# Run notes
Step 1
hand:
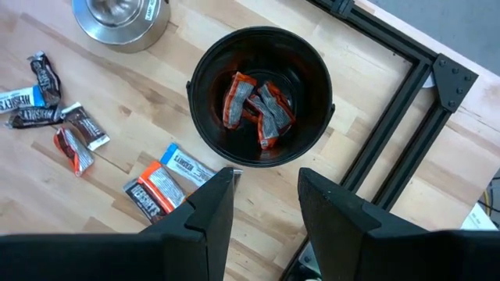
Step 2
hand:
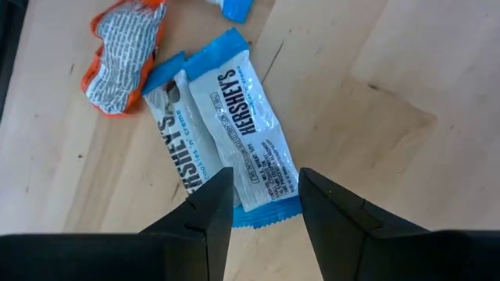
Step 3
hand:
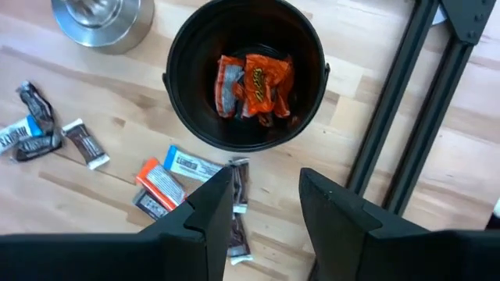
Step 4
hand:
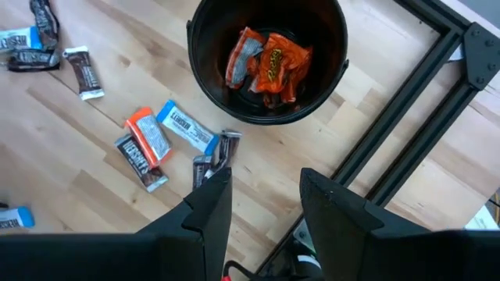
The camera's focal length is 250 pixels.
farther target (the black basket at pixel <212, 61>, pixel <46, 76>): pixel <46, 76>
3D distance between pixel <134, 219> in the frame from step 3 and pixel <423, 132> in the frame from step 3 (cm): 41.5
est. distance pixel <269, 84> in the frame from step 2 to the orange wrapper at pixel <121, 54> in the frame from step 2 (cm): 7.3
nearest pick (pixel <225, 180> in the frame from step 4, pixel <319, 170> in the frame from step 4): pixel <225, 180> in the frame from step 4
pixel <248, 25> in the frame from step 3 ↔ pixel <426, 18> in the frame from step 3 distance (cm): 21.6
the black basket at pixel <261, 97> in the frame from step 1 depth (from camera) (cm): 35.4
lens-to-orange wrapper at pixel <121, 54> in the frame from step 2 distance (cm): 12.1
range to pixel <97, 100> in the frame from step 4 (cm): 36.9
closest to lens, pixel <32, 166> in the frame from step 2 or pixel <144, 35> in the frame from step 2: pixel <144, 35> in the frame from step 2
